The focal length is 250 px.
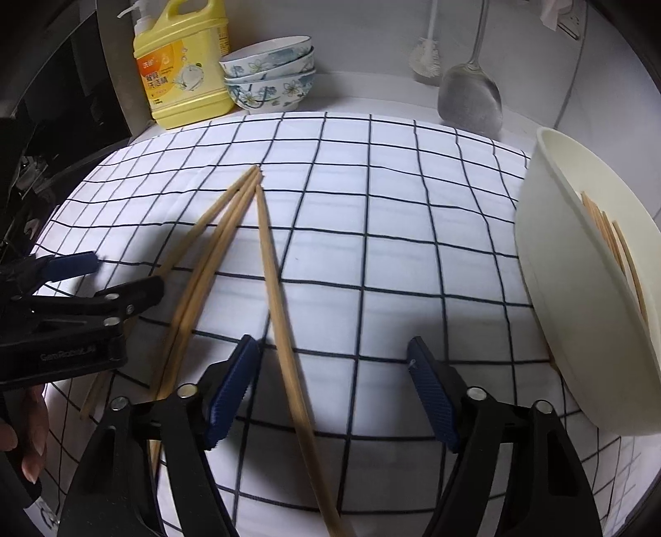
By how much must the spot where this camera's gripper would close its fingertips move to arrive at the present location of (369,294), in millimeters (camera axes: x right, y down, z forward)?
(20, -29, 7)

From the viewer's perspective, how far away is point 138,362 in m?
0.11

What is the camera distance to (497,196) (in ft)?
0.62

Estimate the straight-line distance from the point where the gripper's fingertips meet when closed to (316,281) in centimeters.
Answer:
4.0

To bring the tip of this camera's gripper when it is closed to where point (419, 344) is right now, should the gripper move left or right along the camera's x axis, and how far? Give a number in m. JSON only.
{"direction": "right", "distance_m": 0.038}

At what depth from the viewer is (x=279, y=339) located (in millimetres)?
121

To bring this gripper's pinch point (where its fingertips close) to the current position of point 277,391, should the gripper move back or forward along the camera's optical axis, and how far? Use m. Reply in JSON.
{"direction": "back", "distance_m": 0.020}

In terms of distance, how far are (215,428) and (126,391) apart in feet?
0.30

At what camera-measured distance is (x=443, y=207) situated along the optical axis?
17.4 centimetres

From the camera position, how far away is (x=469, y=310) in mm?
131

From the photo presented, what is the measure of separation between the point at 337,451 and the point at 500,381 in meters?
0.09

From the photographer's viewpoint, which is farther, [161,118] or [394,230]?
[161,118]

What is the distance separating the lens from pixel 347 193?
0.588 ft

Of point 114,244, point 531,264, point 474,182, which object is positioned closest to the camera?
point 531,264

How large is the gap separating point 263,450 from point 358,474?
0.04 metres

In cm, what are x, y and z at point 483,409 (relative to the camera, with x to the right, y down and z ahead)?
(4.8, 4.0, 6.2)

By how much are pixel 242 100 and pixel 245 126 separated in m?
0.05

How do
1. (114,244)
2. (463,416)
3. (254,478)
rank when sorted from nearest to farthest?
(463,416), (254,478), (114,244)

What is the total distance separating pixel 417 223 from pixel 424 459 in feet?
0.47

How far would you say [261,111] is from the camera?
250 mm

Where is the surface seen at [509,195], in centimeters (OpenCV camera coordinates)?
(17.1, -8.3, 19.1)

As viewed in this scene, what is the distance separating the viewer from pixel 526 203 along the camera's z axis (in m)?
0.13

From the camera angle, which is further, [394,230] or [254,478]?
[394,230]

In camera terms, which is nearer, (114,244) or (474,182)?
(114,244)

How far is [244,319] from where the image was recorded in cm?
12.9

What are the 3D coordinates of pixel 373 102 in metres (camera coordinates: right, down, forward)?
(0.061, -0.259, 0.298)

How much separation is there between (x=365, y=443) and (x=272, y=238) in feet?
0.42
